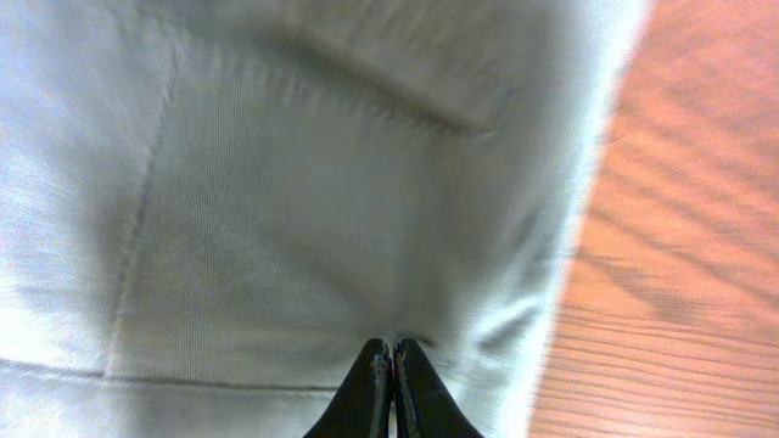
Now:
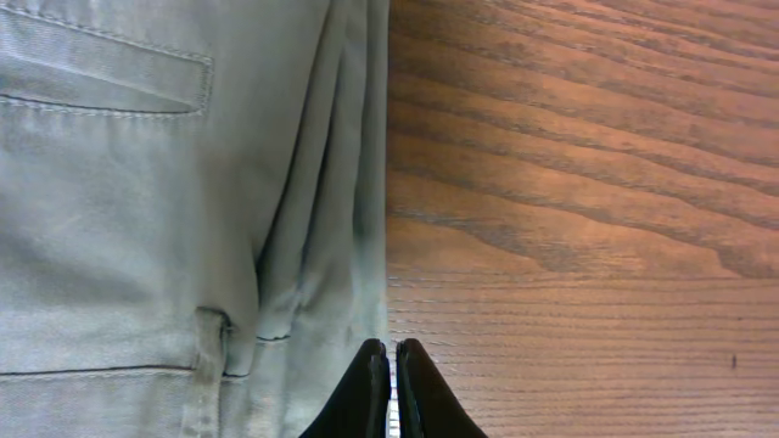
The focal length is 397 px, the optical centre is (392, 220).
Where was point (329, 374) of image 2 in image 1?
hidden
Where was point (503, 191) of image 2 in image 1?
[641, 237]
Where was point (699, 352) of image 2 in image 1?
[767, 414]
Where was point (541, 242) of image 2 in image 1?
[661, 292]
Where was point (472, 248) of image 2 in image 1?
[603, 290]
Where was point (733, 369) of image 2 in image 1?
out of view
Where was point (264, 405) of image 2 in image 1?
hidden
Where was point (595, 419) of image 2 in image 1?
out of view
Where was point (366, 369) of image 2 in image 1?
on the gripper
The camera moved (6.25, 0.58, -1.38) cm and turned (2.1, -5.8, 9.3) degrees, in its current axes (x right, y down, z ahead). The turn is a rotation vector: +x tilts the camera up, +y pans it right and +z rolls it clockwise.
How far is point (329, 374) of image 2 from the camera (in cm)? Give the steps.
Match in image 1: hidden, so can't triangulate
Depth by eye ≈ 14.2 cm
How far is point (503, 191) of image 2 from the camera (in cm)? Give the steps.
Match in image 1: (641, 237)
Lens distortion: small
Corrected for the turn = (641, 237) rotated by (-2.1, 5.8, -9.3) degrees = (702, 206)
Parallax in x = 702 - 503 = 199 px
Pixels from centre = 702 - 392 = 310 px
Depth = (focal length * move right - pixels from centre * move ahead) / parallax = (397 * 6.25 - 310 * (-1.38)) / 199 = (2481.25 - (-427.8)) / 199 = 2909.05 / 199 = 14.6 cm
